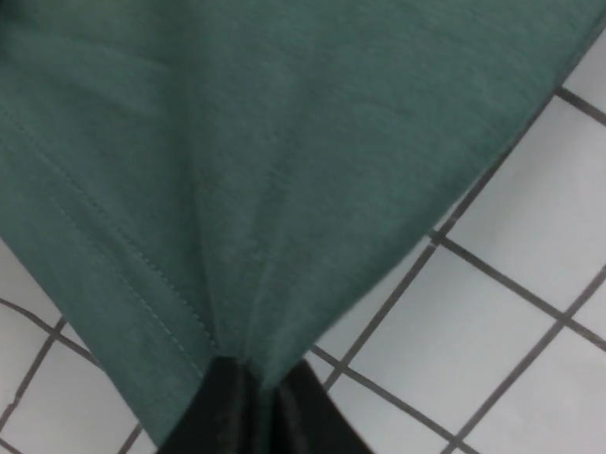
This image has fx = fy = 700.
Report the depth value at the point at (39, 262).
Approximately 0.210 m.
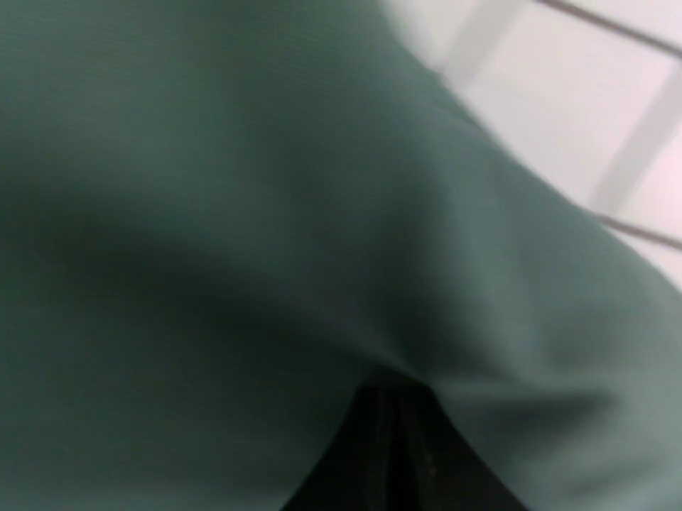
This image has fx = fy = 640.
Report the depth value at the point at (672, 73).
Approximately 0.153 m.
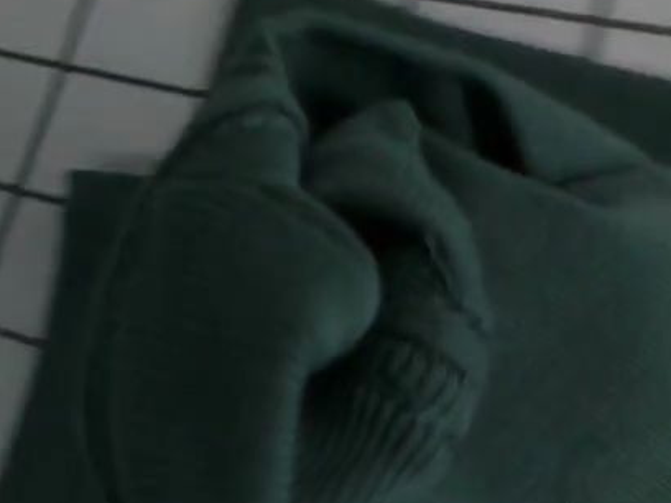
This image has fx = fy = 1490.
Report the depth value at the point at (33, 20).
Approximately 0.429 m.
